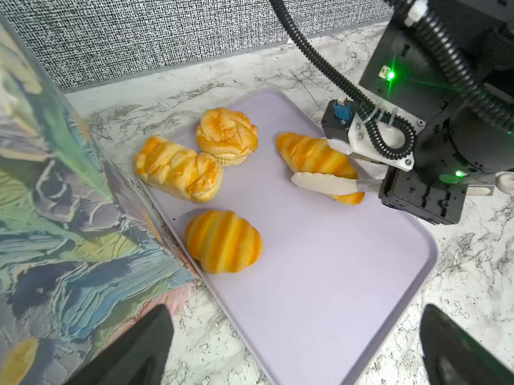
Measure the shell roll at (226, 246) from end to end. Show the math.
True size ≈ 7.7 cm
Edges: (203, 213), (243, 269)
Apparent size = √((243 - 203)² + (269 - 213)²) = 69 px
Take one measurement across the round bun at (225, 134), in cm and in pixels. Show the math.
True size ≈ 8.5 cm
Edges: (200, 119), (253, 151)
Apparent size = √((253 - 200)² + (151 - 119)²) = 62 px
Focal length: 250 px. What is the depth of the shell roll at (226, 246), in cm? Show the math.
Distance = focal length × true size / apparent size = 250 × 7.7 / 69 = 27.9 cm
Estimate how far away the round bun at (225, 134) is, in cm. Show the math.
Distance = focal length × true size / apparent size = 250 × 8.5 / 62 = 34.3 cm
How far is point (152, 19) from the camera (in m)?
0.430
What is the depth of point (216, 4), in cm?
46.7
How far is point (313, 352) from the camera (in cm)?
27.7
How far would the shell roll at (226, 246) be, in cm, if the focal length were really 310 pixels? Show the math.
Distance = focal length × true size / apparent size = 310 × 7.7 / 69 = 34.6 cm
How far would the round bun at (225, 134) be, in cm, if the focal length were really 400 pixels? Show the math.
Distance = focal length × true size / apparent size = 400 × 8.5 / 62 = 54.8 cm
